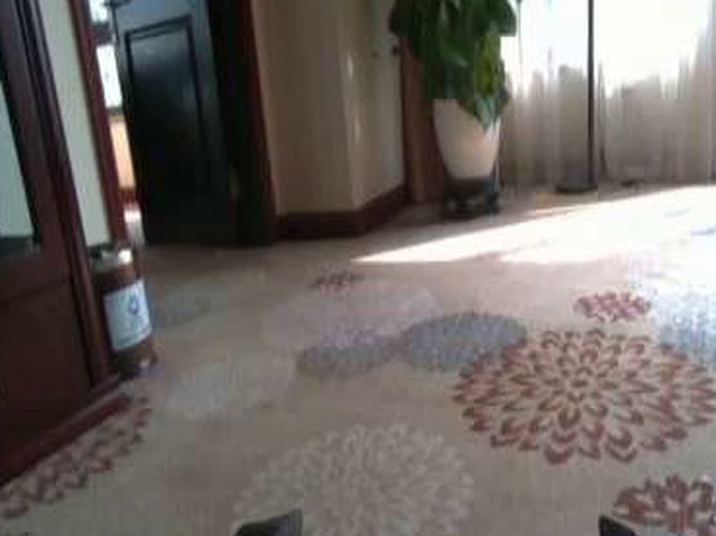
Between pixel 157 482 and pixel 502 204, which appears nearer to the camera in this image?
pixel 157 482

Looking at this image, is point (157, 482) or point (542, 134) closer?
point (157, 482)

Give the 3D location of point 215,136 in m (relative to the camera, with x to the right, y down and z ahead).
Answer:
(-0.643, -0.450, 3.005)

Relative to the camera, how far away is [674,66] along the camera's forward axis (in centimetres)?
296.2

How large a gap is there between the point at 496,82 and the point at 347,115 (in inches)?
26.45

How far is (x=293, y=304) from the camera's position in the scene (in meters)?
2.15

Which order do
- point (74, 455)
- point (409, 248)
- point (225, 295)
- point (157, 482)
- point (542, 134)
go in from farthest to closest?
1. point (542, 134)
2. point (409, 248)
3. point (225, 295)
4. point (74, 455)
5. point (157, 482)

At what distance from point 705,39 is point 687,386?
6.988 feet

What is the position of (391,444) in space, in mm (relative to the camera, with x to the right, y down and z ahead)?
(71, 267, 1258)

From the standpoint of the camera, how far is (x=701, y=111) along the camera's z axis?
2.92m

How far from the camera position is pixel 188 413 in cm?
152.9

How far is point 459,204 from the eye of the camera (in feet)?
9.66

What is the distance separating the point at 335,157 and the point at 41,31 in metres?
1.55

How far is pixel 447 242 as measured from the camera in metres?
2.59

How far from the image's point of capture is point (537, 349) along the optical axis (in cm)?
154.4

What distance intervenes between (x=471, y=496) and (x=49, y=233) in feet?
3.41

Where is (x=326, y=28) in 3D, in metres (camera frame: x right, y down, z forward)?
(-0.129, -0.777, 2.804)

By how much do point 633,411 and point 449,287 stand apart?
2.994 feet

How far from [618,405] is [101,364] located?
120.4cm

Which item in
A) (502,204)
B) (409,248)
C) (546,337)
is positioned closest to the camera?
(546,337)

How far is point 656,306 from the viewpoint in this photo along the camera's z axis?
1658 millimetres

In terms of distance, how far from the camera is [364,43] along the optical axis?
9.793 ft

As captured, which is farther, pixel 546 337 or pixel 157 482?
pixel 546 337
